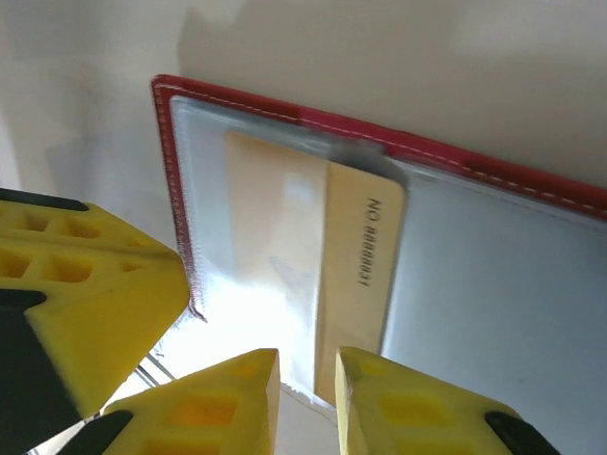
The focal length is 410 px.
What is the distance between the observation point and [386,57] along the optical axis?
8.3 cm

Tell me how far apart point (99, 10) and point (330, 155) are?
0.356ft

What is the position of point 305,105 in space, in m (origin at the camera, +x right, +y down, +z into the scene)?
(0.000, -0.031, 0.102)

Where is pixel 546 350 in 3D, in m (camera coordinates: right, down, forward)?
(0.048, 0.024, 0.080)

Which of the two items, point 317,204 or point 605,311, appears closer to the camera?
point 605,311

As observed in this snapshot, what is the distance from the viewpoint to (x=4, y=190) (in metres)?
0.12

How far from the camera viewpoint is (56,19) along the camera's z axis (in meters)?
0.17

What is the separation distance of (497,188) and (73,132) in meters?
0.20

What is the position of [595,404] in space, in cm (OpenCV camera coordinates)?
(5.5, 3.4, 7.7)

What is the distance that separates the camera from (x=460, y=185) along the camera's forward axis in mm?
81

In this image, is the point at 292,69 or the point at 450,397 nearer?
the point at 450,397

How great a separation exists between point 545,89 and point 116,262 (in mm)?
101

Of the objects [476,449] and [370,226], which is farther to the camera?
[370,226]

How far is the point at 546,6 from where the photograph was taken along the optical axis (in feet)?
0.21

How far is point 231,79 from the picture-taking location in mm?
115

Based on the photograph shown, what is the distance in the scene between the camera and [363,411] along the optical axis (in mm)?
64

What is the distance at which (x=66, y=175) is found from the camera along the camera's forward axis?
0.762 ft

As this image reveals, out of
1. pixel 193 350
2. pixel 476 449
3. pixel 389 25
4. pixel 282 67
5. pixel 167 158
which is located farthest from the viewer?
pixel 193 350

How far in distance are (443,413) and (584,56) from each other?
6.2 centimetres

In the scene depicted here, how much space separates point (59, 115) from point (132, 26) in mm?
97

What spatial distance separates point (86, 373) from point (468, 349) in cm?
8.8

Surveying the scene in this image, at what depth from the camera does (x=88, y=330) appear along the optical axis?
9.2 centimetres

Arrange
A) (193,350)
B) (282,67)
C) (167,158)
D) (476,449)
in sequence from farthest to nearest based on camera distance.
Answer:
(193,350) → (167,158) → (282,67) → (476,449)
